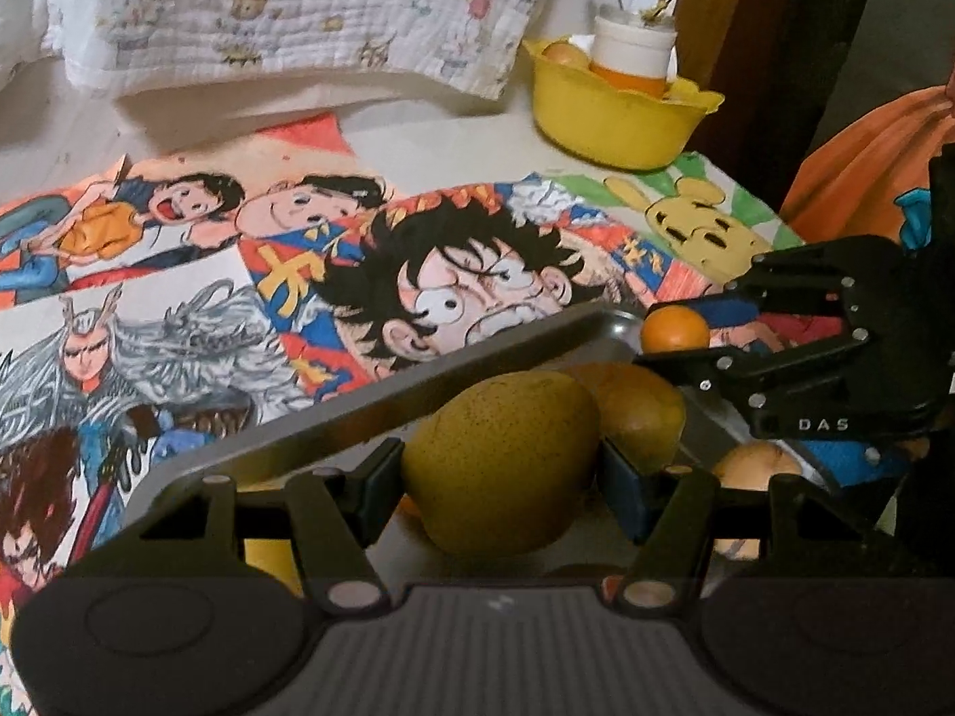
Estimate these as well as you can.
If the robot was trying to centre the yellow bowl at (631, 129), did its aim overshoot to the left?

Yes

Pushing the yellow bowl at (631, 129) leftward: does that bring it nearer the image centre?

Yes

